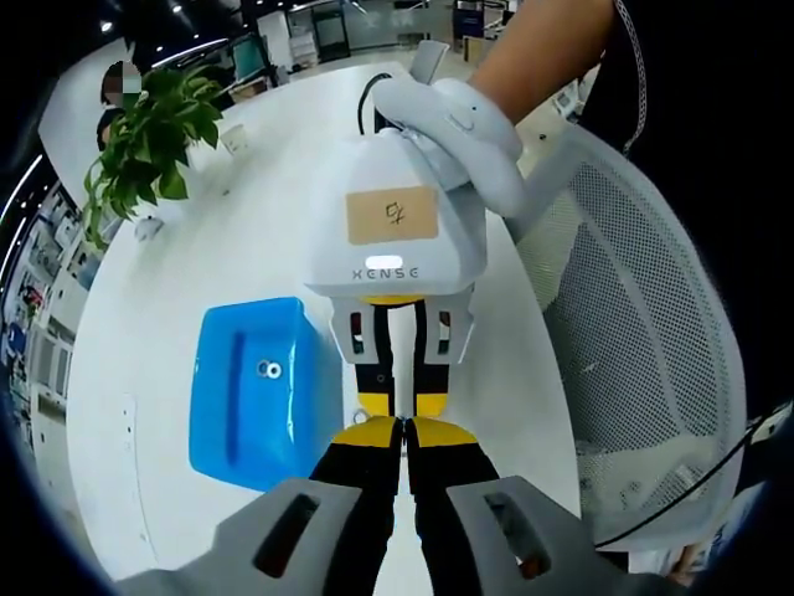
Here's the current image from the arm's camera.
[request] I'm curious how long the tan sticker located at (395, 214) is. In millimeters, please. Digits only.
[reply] 25
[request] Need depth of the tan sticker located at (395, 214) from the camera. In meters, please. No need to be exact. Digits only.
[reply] 0.07
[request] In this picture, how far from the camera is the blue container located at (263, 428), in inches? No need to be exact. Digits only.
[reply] 8
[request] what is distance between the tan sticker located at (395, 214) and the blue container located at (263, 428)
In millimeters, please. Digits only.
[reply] 243
